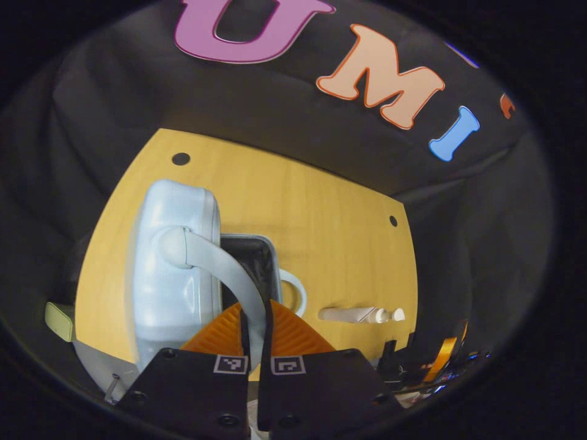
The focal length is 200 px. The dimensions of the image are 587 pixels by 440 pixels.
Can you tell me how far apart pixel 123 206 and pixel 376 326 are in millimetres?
827

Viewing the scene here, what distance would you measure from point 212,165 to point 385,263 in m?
0.710

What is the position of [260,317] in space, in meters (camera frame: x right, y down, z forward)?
(-0.019, 0.074, 0.114)

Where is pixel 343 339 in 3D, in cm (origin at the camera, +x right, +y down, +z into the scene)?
(15.5, 37.2, 43.9)

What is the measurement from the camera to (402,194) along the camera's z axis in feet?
2.685

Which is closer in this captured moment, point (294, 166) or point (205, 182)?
point (205, 182)

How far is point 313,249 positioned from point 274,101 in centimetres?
46.9

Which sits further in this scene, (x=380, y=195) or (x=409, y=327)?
(x=380, y=195)

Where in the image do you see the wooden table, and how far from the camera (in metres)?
[310, 214], 0.603 metres

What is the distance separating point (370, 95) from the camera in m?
0.374

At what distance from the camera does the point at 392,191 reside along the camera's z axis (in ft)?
2.650

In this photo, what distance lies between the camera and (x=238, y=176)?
1.807 feet

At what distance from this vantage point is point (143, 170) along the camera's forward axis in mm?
419

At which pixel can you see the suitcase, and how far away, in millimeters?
[173,269], 117 millimeters

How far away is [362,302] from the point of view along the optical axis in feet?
1.762

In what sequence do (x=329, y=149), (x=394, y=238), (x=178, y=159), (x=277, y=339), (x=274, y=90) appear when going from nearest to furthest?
(x=277, y=339), (x=274, y=90), (x=178, y=159), (x=329, y=149), (x=394, y=238)

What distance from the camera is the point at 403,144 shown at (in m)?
0.536

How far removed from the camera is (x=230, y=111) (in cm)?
44.3

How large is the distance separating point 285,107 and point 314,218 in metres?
0.375
